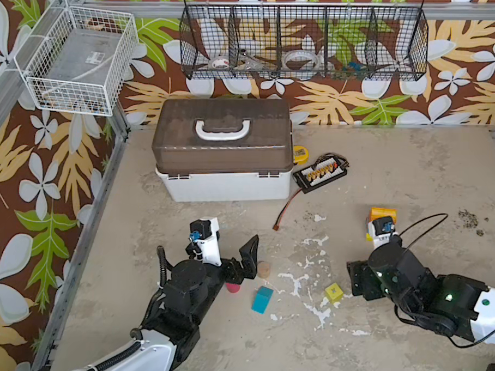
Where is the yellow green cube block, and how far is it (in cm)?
(333, 292), 87.7 cm
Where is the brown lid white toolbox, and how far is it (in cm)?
(228, 150), 89.0 cm
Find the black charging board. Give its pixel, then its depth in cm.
(329, 167), 110.9 cm
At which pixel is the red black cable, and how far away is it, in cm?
(277, 225), 101.0 cm
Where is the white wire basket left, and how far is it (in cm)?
(77, 61), 87.0 cm
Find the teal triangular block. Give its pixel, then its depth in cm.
(260, 298), 88.3 cm
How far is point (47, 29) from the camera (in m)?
0.849
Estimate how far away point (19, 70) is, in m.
0.740
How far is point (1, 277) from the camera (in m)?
0.747
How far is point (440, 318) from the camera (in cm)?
56.5
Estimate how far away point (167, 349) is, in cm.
60.1
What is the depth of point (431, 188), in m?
1.096
